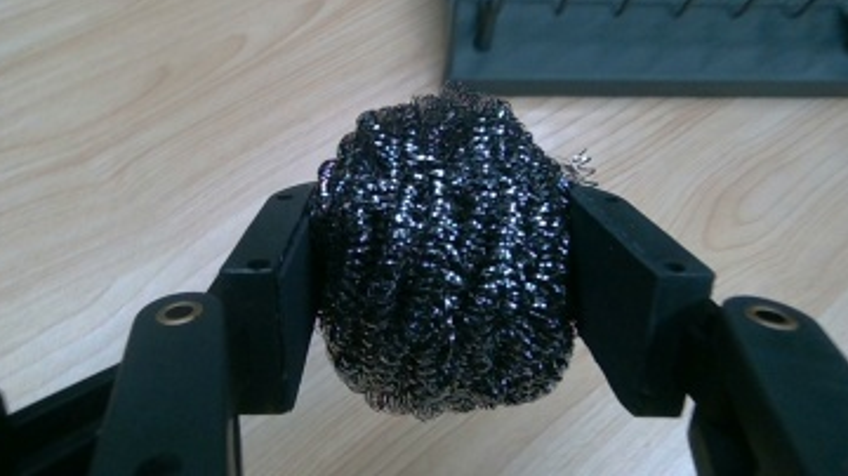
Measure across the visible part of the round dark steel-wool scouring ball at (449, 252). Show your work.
Real size ≈ 4.2 cm
Edges: (326, 255), (566, 251)
Size in pixels = √((566 - 326)² + (255 - 251)²) = 240 px
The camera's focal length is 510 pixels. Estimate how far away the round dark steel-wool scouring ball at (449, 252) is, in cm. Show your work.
Distance from the camera = focal length · real size / size in pixels = 510 · 4.2 / 240 = 8.9 cm
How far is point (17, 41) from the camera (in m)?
0.261
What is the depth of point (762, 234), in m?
0.224
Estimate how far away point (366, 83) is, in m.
0.257
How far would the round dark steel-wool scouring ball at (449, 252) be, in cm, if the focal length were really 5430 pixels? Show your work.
Distance from the camera = focal length · real size / size in pixels = 5430 · 4.2 / 240 = 95.0 cm
